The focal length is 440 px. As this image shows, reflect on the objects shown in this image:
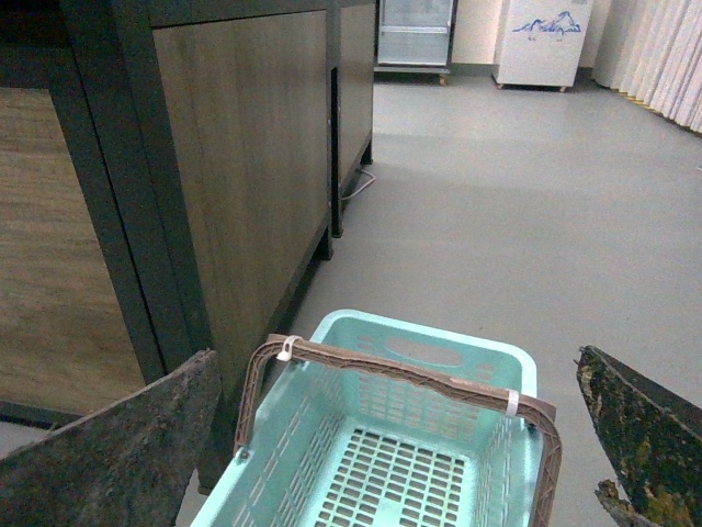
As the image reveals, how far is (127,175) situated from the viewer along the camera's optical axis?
1.181 feet

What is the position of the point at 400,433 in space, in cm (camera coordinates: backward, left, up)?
(-66.6, -7.7, -25.0)

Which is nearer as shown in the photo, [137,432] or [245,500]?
[137,432]

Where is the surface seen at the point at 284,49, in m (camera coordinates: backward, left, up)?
(-0.638, 0.097, 0.321)

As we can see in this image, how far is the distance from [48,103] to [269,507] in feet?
1.458

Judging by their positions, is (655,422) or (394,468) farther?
(394,468)

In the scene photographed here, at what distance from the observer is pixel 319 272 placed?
106.5 cm

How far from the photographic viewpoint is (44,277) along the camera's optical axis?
47.3cm

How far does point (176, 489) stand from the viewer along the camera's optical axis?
73mm

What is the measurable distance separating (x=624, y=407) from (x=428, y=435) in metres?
0.616

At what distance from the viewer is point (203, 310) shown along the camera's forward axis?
0.459 meters

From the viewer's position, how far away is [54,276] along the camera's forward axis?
1.532 ft

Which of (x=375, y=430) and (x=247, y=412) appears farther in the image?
(x=375, y=430)

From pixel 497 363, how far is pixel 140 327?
0.429 m

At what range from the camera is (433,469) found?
624mm

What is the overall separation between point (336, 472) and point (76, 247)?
17.38 inches

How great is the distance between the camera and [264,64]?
1.852 feet

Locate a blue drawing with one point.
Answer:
[563,25]
